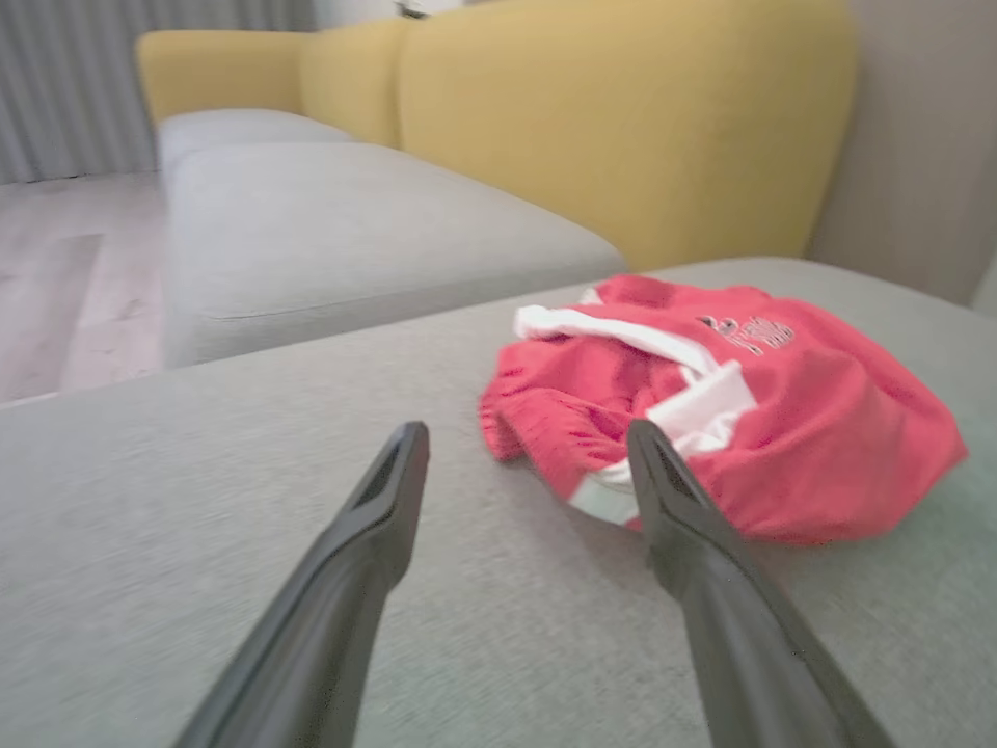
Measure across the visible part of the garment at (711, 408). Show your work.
Physical size: about 19.1 cm
Endpoints: (487, 386), (958, 433)
Apparent size = sqrt((958 - 487)^2 + (433 - 386)^2) = 473 px
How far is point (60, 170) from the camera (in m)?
2.594
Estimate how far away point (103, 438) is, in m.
0.238
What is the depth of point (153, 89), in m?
2.090
